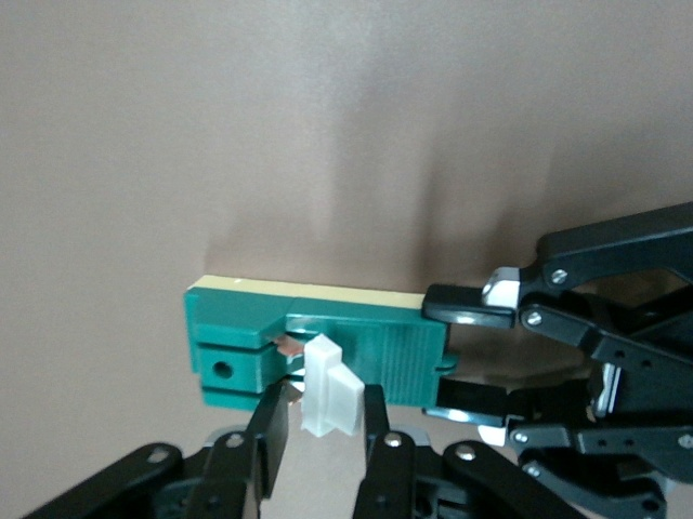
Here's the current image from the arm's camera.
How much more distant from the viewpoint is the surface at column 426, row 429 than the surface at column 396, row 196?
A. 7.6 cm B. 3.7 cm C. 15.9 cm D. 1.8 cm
B

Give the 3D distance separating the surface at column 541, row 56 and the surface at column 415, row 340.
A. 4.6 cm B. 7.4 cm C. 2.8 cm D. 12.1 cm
D

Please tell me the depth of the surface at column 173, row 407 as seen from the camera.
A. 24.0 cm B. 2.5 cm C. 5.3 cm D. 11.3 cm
A

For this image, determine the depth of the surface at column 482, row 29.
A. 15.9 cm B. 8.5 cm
A

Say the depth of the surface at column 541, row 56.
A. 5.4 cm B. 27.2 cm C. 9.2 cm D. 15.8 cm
D

